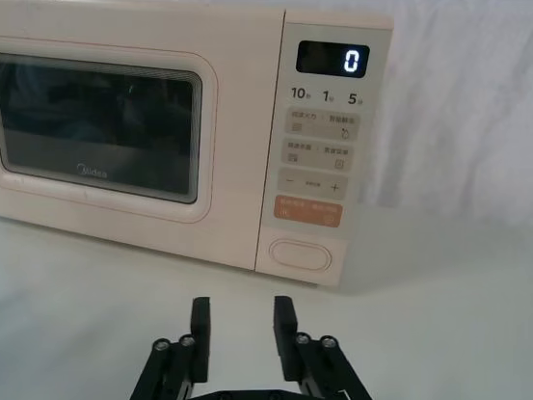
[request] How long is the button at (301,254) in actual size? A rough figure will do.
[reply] 0.06 metres
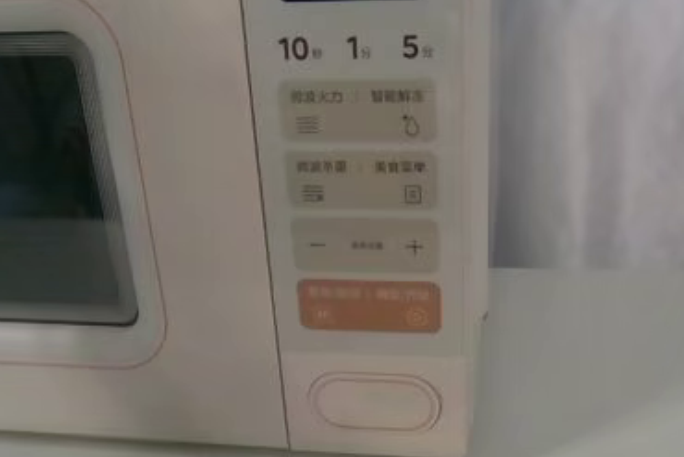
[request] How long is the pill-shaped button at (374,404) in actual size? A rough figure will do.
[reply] 0.06 metres
